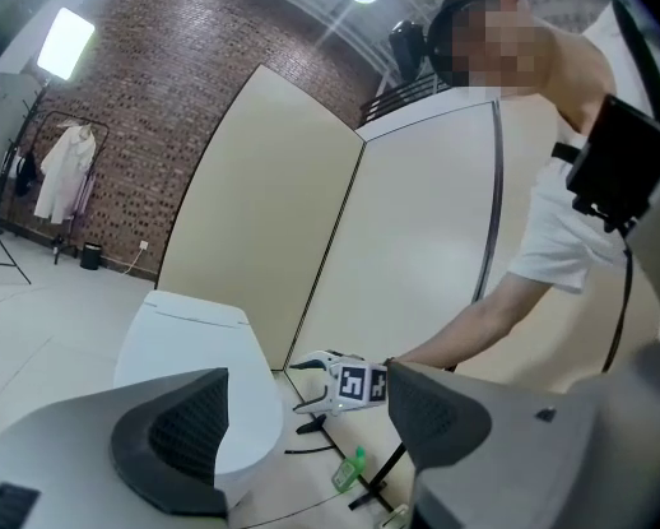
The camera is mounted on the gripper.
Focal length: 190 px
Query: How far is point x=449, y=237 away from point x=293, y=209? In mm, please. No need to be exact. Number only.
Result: 789
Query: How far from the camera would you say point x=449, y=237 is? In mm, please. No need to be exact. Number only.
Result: 686
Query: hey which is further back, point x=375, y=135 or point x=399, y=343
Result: point x=375, y=135
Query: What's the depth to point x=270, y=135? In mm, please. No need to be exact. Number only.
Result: 901
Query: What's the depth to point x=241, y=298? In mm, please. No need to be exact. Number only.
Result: 963
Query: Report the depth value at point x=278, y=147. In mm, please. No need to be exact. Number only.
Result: 940
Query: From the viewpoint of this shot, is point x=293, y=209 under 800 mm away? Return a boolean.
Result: false
